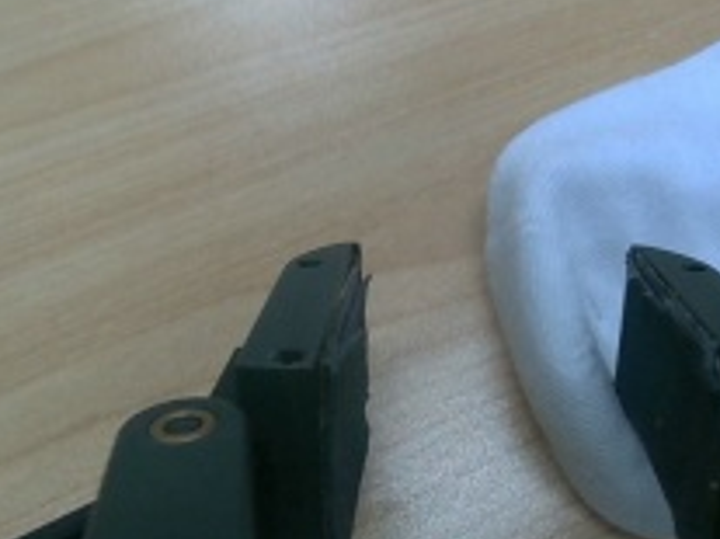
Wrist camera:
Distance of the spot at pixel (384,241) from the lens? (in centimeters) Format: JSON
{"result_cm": 13.0}
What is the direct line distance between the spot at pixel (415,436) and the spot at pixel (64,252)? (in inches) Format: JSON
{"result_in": 2.6}
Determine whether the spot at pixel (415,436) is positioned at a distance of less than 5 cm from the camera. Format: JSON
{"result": false}
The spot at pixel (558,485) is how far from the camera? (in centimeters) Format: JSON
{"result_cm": 10.7}
